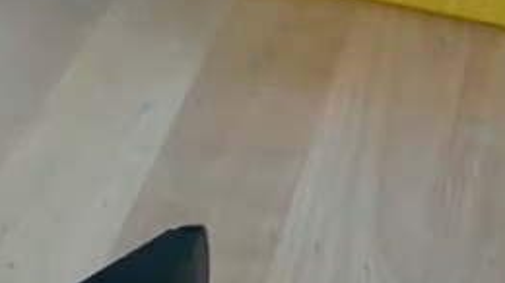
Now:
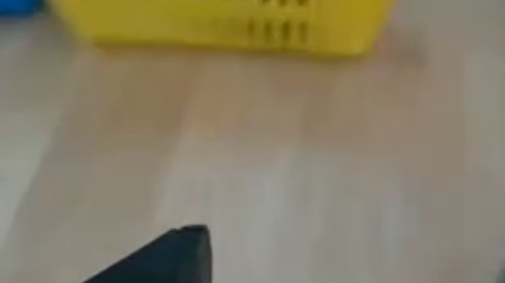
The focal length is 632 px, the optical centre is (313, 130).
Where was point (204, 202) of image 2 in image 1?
[355, 158]
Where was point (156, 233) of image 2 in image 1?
[306, 185]
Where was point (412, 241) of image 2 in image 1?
out of view
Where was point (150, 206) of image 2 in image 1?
[300, 156]
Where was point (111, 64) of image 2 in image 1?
[260, 3]
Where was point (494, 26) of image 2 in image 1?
out of view
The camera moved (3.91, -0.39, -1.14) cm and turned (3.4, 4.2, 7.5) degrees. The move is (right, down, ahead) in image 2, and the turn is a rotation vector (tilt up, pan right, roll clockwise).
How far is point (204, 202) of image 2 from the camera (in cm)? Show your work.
Same point in image 1: (355, 158)
Lens distortion: small
Without the rotation = (355, 158) rotated by (-3.4, -4.2, -7.5) degrees = (315, 193)
Disparity in x = 315 − 204 = 111 px
Pixels from centre = 315 − 313 = 2 px
Depth = (focal length × move right − pixels from centre × move ahead) / disparity = (632 × 3.91 − 2 × (-1.14)) / 111 = (2471.12 − (-2.28)) / 111 = 2473.4 / 111 = 22.3 cm
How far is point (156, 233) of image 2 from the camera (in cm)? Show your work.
Same point in image 1: (306, 185)
Lens distortion: small
Without the rotation = (306, 185) rotated by (-3.4, -4.2, -7.5) degrees = (269, 227)
Disparity in x = 269 − 156 = 113 px
Pixels from centre = 269 − 313 = -44 px
Depth = (focal length × move right − pixels from centre × move ahead) / disparity = (632 × 3.91 − (-44) × (-1.14)) / 113 = (2471.12 − 50.16) / 113 = 2420.96 / 113 = 21.4 cm
